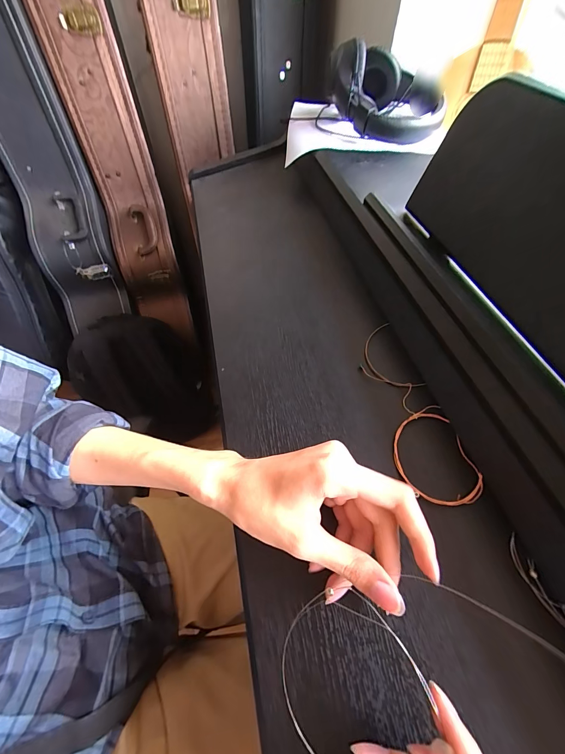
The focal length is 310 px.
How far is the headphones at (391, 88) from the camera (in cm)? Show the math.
Edges: (330, 96), (445, 97)
Physical size: about 18.3 cm
Size in the image = sqrt((445 - 330)^2 + (97 - 96)^2) = 115 px
Distance = focal length * physical size / size in the image = 310 * 18.3 / 115 = 49.3 cm
